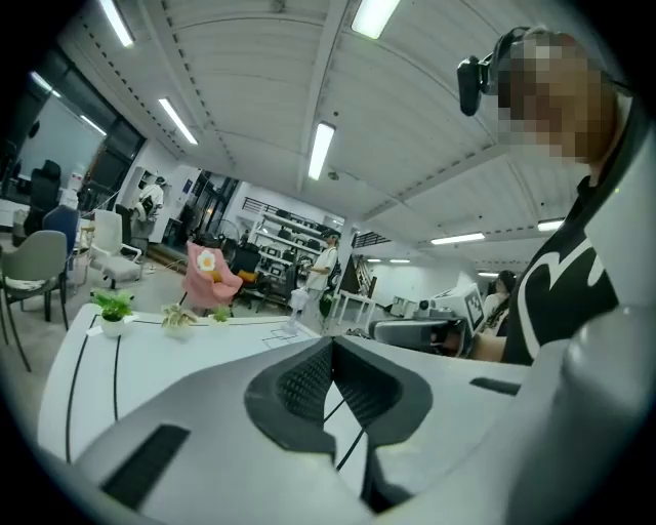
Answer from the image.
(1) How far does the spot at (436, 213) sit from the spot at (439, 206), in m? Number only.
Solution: 0.31
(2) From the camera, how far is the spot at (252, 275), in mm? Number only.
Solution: 2768
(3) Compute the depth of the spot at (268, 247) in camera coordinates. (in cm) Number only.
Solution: 344
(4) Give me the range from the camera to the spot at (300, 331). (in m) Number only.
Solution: 0.66
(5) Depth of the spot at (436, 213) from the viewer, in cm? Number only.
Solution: 286
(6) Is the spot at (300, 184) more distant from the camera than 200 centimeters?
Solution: yep
